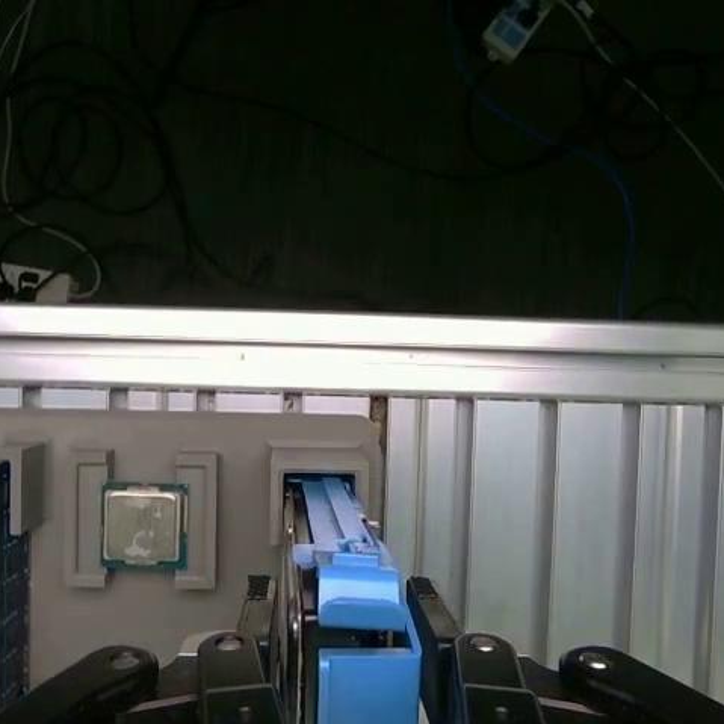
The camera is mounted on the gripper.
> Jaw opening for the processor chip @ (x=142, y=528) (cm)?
approximately 3.6 centimeters
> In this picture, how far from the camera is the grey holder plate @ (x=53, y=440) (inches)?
approximately 10.3 inches
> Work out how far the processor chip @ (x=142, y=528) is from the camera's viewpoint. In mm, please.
approximately 253 millimeters
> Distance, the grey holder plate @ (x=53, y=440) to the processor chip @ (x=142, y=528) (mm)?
approximately 56 millimeters
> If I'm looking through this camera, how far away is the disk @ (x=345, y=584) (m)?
approximately 0.131 meters
